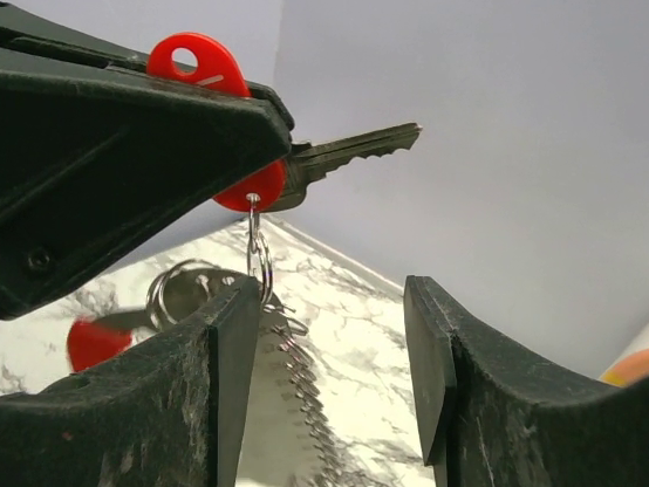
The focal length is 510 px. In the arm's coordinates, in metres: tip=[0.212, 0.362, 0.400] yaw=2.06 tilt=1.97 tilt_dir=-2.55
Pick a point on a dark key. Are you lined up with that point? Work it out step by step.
Dark key: at (313, 160)
Spot straight below the gripper: (333, 286)
Gap right in the image ~ -0.013 m
Gap up in the image ~ 0.001 m
Image right, in the arm's axes = (cos(yaw), sin(yaw)) = (cos(2.06), sin(2.06)) = (-0.470, 0.883)
Image up, in the arm's axes = (-sin(yaw), cos(yaw)) = (-0.883, -0.470)
Move = gap right * image right + gap up * image up = -0.013 * (-0.470, 0.883) + 0.001 * (-0.883, -0.470) = (0.005, -0.012) m
Target = tip + move = (0.212, 0.362) + (0.005, -0.012) = (0.217, 0.350) m
Length of the move = sqrt(0.005**2 + (-0.012)**2) = 0.013 m
Lined up (within 0.02 m)? 0.013 < 0.02, so yes
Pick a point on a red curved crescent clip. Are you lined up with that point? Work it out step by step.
Red curved crescent clip: at (216, 74)
Spot straight below the gripper: (333, 286)
Gap right in the image ~ -0.039 m
Gap up in the image ~ -0.004 m
Image right, in the arm's axes = (cos(yaw), sin(yaw)) = (cos(2.06), sin(2.06)) = (-0.470, 0.883)
Image up, in the arm's axes = (-sin(yaw), cos(yaw)) = (-0.883, -0.470)
Move = gap right * image right + gap up * image up = -0.039 * (-0.470, 0.883) + (-0.004) * (-0.883, -0.470) = (0.022, -0.033) m
Target = tip + move = (0.212, 0.362) + (0.022, -0.033) = (0.234, 0.329) m
Length of the move = sqrt(0.022**2 + (-0.033)**2) = 0.040 m
Lined up (within 0.02 m)? 0.040 >= 0.02, so no
